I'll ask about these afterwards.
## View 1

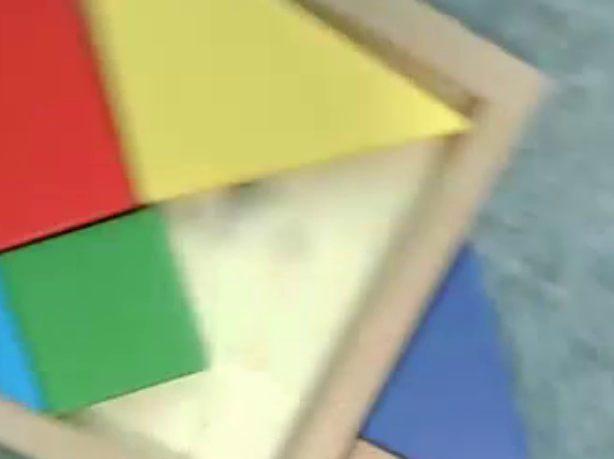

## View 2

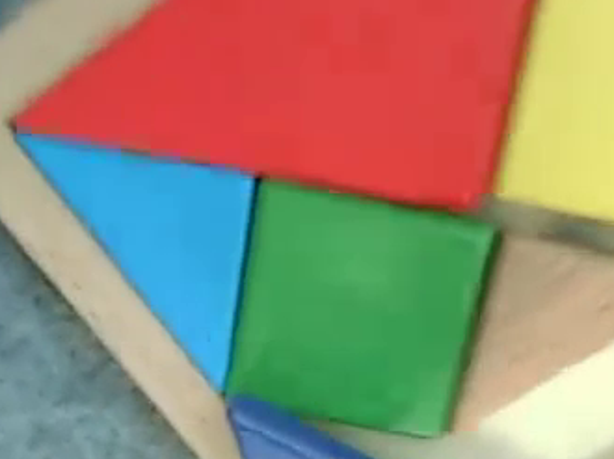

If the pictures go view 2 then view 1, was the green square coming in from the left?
no
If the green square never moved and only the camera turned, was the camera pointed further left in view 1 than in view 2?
no
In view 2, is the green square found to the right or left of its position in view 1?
right
